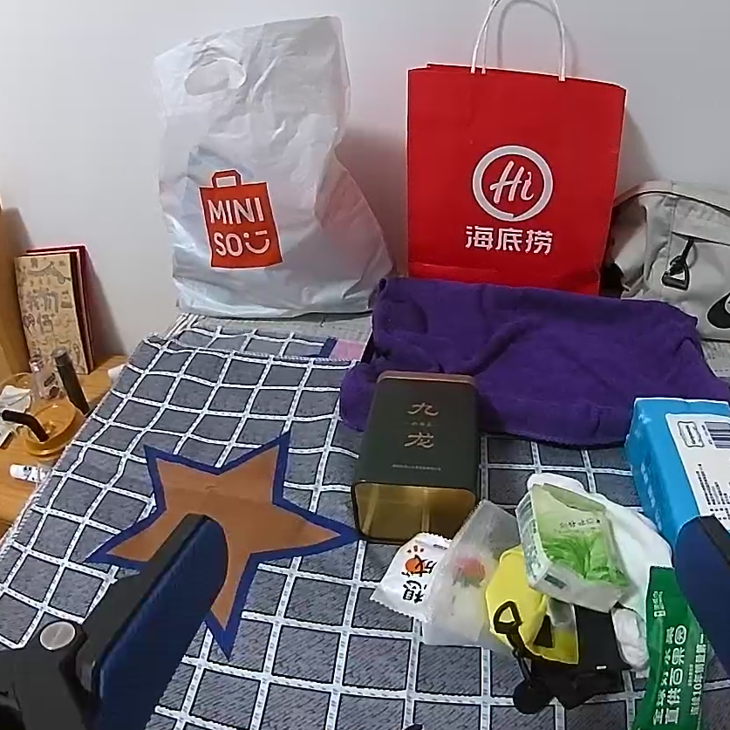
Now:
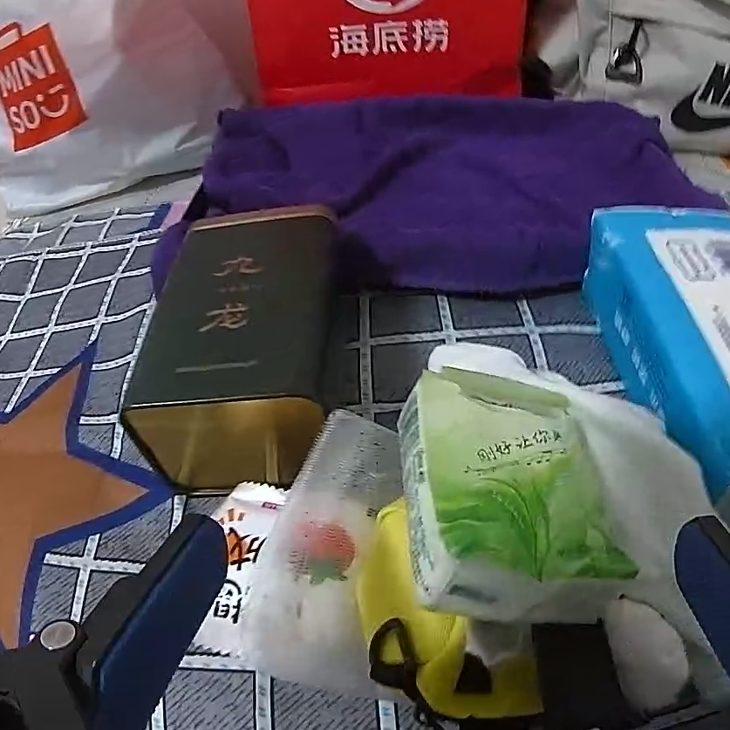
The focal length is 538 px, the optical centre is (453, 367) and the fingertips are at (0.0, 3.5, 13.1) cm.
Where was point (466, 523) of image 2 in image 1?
[556, 549]
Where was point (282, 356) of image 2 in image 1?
[457, 467]
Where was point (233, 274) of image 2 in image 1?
[420, 414]
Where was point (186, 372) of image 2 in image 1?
[397, 468]
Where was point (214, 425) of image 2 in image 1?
[394, 501]
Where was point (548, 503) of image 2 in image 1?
[591, 549]
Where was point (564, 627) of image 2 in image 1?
[592, 611]
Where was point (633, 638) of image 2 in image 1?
[624, 628]
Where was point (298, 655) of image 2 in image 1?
[451, 622]
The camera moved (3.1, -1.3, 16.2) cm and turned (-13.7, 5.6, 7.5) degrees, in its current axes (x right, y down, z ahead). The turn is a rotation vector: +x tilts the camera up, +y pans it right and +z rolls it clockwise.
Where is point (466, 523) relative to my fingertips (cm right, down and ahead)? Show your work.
Same point in image 1: (556, 549)
Lens distortion: too large to triangulate
Estimated depth ≈ 12.0 cm
Right of the camera = (x - centre x) × depth / focal length = (466 - 453) × 12.0 / 538 = 0.3 cm
Down from the camera = (y - centre y) × depth / focal length = (523 - 367) × 12.0 / 538 = 3.5 cm
From the fingertips = (right, down, depth) - fingertips = (0.3, 3.5, 12.0) - (0.0, 3.5, 13.1) = (0.3, 0.0, -1.1) cm
Between the fingers? yes
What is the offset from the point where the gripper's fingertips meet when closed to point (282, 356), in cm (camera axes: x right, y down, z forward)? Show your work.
Same point in image 1: (457, 467)
Lens distortion: small
Without the rotation = (457, 467) rotated by (13.7, -5.6, -7.5) degrees = (409, 340)
Shift in x = 409 - 282 = 127 px
Pixels from centre = 409 - 453 = -44 px
Depth = (focal length × move right - pixels from centre × move ahead) / shift = (538 × 3.1 - (-44) × 16.2) / 127 = (1667.8 - (-712.8)) / 127 = 2380.6 / 127 = 18.7 cm
Right of the camera ≈ -6.2 cm
Down from the camera ≈ -0.4 cm
From the fingertips = (right, down, depth) - fingertips = (-6.2, -0.4, 18.7) - (0.0, 3.5, 13.1) = (-6.2, -3.9, 5.6) cm
Between the fingers? no
